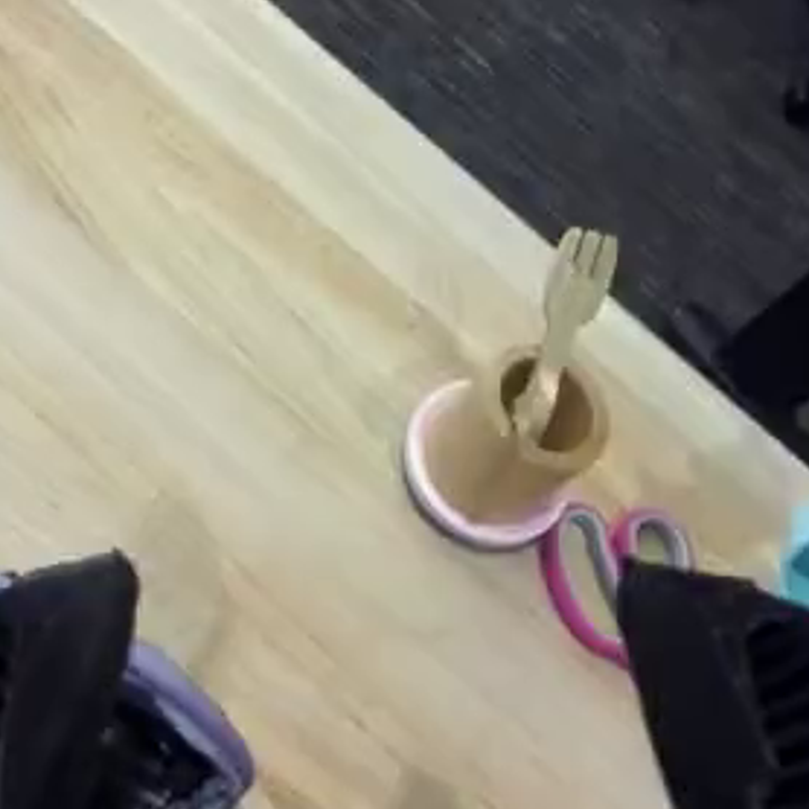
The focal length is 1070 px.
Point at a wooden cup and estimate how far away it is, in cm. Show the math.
Pixel: (499, 472)
Edges: (471, 391), (560, 487)
Apparent size = sqrt((560 - 471)^2 + (487 - 391)^2) = 131 px
Actual size ≈ 5.2 cm
Depth = focal length * actual size / apparent size = 1070 * 5.2 / 131 = 42.5 cm
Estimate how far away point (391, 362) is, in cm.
49.4
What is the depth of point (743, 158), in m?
1.89
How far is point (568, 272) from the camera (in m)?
0.41
